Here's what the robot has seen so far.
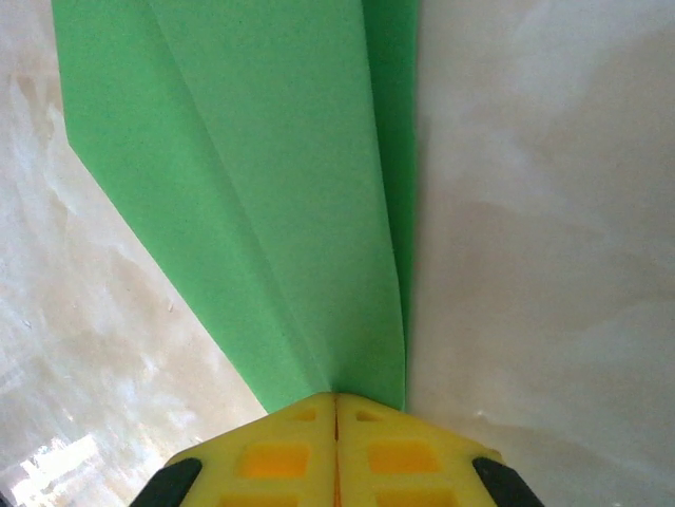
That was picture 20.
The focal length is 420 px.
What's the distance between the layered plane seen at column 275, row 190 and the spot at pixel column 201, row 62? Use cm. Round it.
3

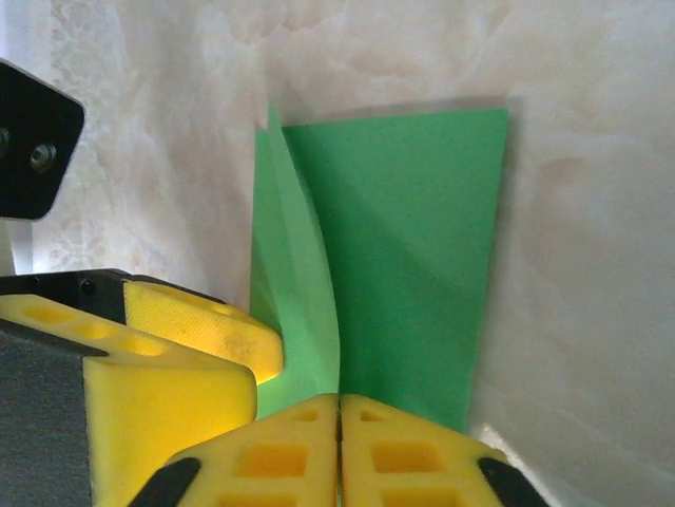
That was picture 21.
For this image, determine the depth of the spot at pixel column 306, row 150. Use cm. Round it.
13

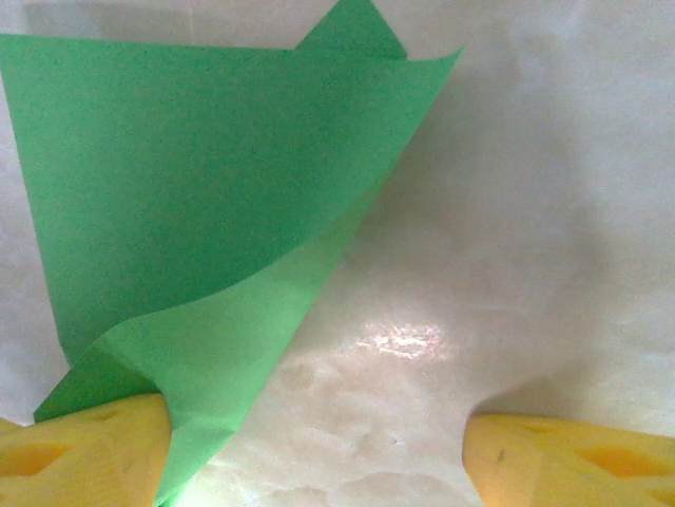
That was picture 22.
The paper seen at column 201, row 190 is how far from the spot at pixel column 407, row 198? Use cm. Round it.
4

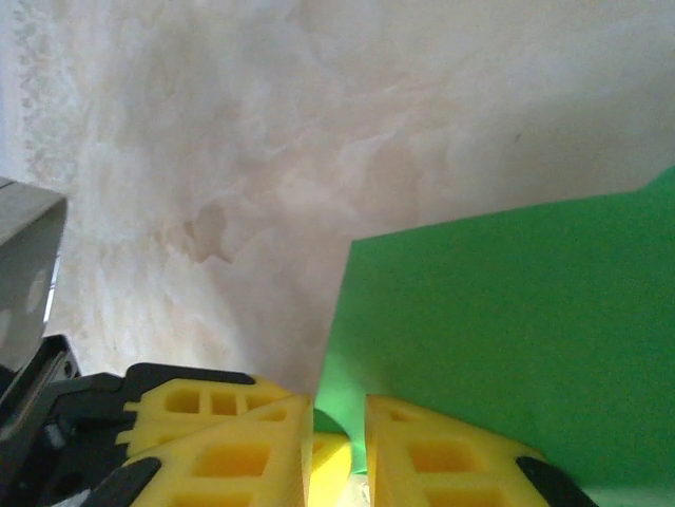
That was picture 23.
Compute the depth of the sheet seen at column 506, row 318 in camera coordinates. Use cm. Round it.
7

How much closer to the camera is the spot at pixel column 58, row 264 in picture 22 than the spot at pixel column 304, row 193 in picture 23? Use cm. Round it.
3

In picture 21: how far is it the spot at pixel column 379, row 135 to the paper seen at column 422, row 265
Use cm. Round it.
4

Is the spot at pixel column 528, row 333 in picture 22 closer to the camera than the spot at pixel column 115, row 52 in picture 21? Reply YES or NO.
YES.

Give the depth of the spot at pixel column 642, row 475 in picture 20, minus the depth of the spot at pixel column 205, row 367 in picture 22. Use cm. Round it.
-3

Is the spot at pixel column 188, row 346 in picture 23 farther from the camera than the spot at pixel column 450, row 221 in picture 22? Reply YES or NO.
YES.

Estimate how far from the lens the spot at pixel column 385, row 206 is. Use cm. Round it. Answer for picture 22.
7

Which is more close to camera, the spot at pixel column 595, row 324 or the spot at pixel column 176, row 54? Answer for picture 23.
spot at pixel column 595, row 324

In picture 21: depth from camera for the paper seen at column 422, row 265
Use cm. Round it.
10

